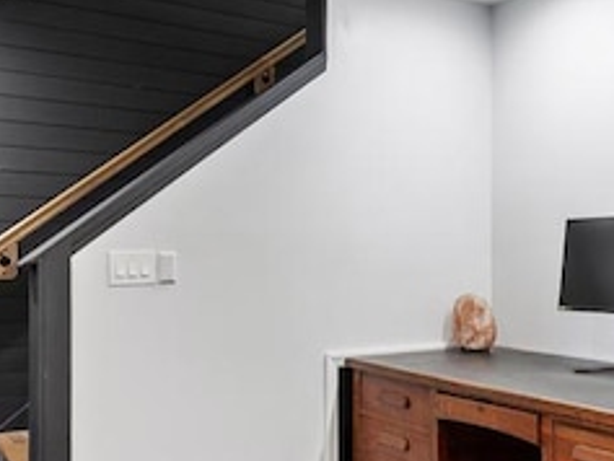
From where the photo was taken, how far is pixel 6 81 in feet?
12.1

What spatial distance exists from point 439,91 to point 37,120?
1915mm

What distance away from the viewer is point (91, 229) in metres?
2.79

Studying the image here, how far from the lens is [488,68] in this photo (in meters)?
3.78

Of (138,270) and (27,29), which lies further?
(27,29)

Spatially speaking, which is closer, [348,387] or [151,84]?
[348,387]

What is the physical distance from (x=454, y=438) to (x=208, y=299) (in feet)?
3.56

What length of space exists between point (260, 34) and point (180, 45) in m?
0.48

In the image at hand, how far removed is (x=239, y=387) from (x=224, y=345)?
180mm

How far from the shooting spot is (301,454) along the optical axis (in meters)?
3.19

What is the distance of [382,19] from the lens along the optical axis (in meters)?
3.49

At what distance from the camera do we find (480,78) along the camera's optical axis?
375cm

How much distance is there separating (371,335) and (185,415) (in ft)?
2.97

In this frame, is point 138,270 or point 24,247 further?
point 24,247

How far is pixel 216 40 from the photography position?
4.20 metres

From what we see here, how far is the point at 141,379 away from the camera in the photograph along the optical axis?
2.87 m

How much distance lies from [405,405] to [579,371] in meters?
0.66

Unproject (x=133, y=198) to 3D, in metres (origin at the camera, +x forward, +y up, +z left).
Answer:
(2.87, 0.12, 0.64)

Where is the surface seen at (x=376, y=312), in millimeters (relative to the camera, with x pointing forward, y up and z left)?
(3414, -364, -311)

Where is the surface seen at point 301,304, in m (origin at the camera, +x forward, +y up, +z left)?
(3.23, -0.31, 0.02)

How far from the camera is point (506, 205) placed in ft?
12.0
